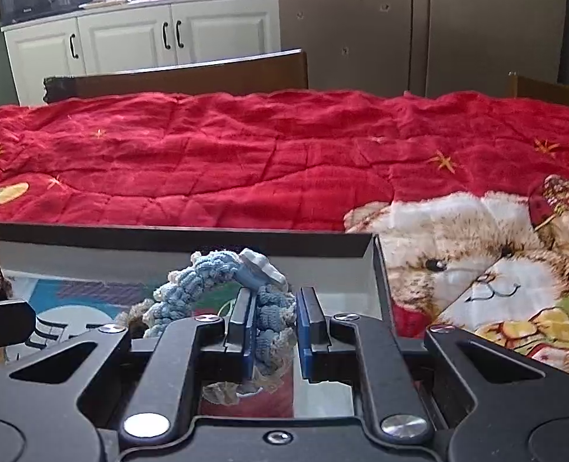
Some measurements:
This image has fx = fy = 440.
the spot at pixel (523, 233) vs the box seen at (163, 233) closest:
The box seen at (163, 233)
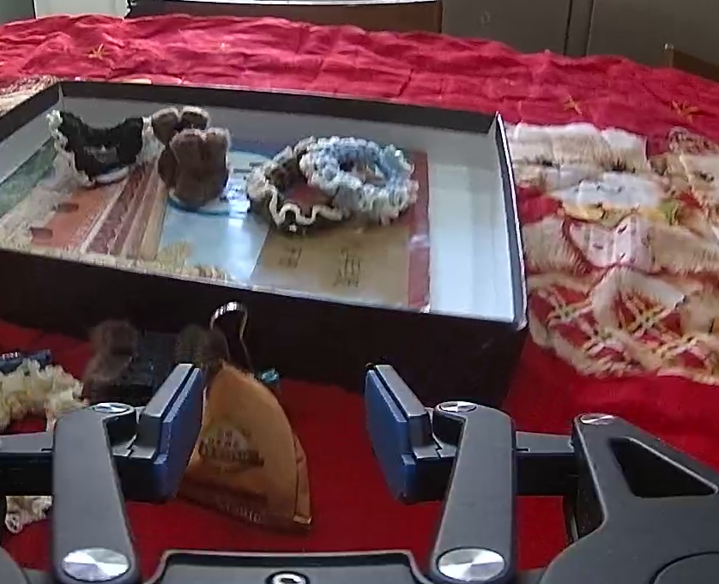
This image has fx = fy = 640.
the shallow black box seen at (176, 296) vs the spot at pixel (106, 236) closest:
The shallow black box seen at (176, 296)
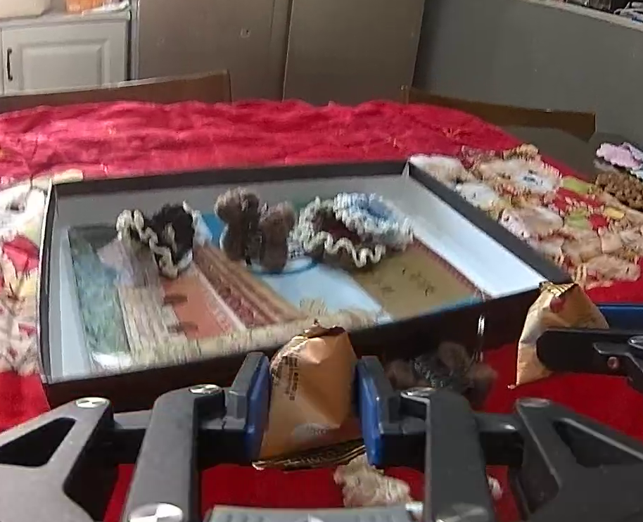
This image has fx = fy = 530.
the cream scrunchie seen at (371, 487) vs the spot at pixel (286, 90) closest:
The cream scrunchie seen at (371, 487)
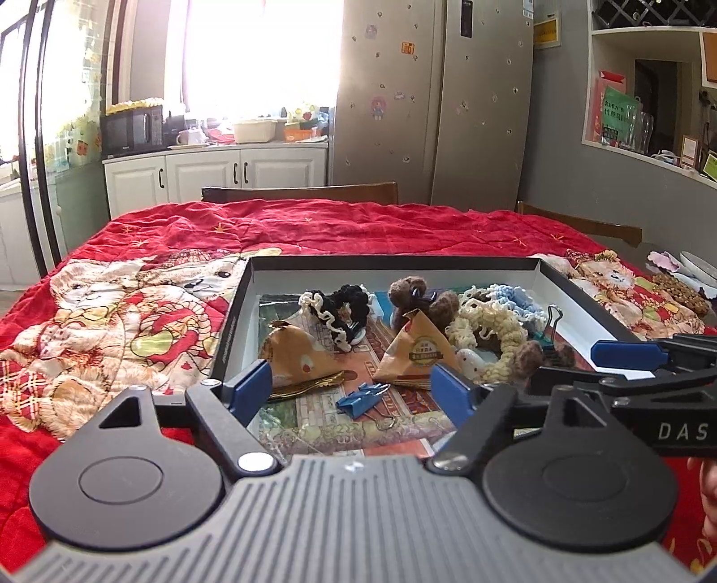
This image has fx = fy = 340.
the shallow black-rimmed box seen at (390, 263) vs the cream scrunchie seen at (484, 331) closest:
The cream scrunchie
